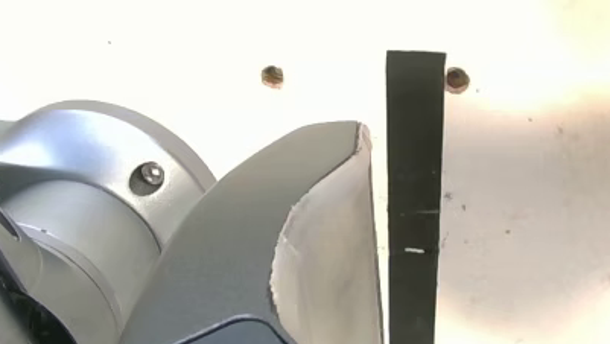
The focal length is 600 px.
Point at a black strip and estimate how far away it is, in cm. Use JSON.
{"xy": [414, 72], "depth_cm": 20.4}
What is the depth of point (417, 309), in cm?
25.6
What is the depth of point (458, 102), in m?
0.207
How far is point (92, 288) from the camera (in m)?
0.192
